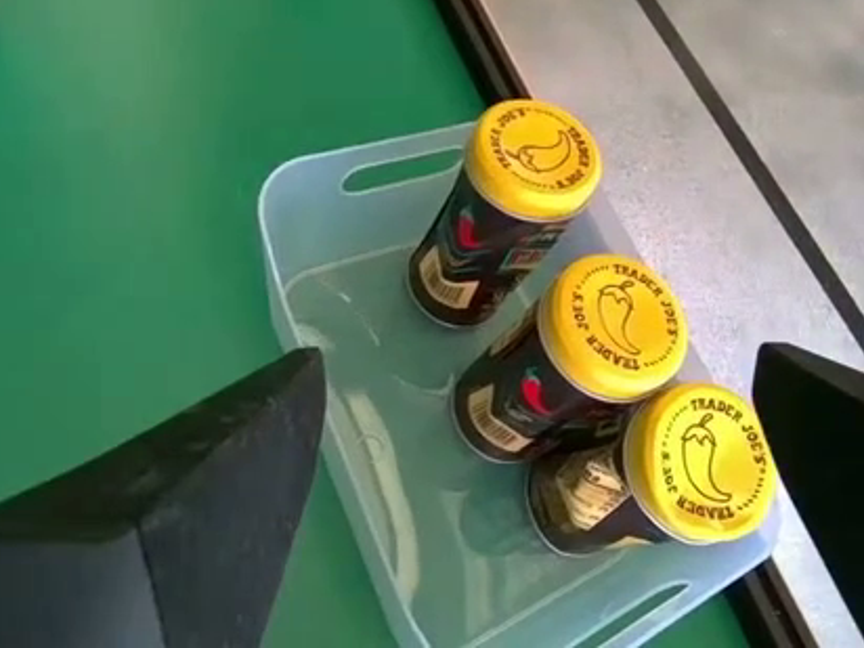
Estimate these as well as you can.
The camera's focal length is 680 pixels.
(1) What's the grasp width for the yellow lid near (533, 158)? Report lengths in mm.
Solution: 47
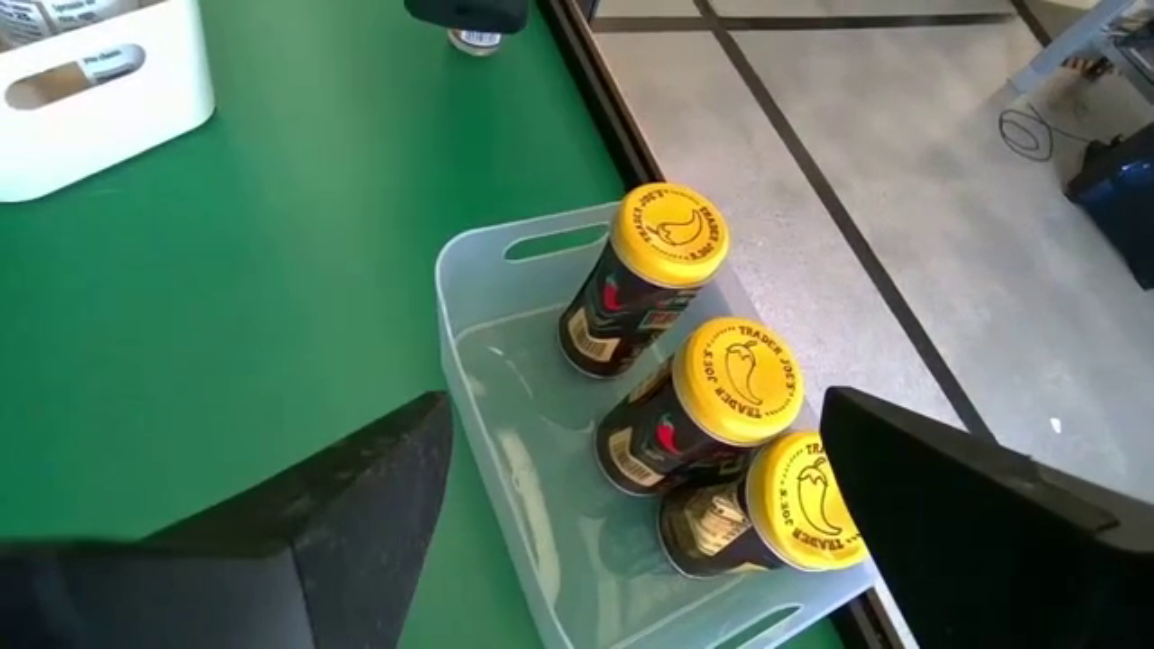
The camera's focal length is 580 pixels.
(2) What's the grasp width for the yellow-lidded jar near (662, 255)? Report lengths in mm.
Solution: 44
